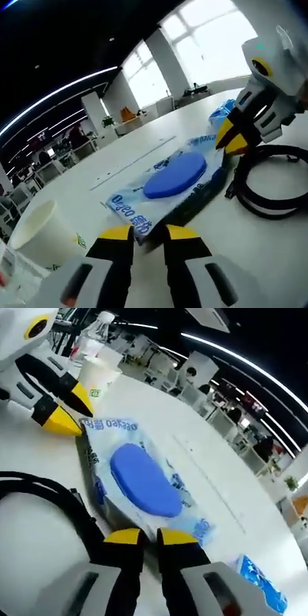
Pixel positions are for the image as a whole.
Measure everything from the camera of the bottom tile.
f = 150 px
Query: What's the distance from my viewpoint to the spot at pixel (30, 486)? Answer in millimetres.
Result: 94 millimetres
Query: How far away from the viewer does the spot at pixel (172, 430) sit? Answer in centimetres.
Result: 41.3 centimetres
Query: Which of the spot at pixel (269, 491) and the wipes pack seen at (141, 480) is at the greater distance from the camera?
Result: the spot at pixel (269, 491)
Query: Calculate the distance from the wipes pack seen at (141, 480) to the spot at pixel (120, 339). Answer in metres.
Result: 2.907 metres
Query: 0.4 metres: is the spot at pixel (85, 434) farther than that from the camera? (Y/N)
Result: N
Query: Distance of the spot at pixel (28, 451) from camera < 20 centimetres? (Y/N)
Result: Y
